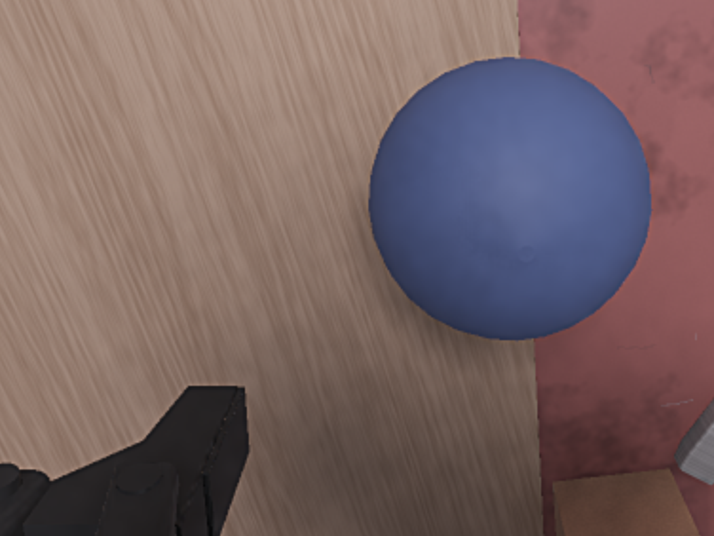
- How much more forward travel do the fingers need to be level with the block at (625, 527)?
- around 0.095 metres
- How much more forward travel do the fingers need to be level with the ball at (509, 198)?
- around 0.054 metres
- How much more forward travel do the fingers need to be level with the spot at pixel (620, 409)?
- around 0.119 metres
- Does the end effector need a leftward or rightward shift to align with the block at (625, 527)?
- right
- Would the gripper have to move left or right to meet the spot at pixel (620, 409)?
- right
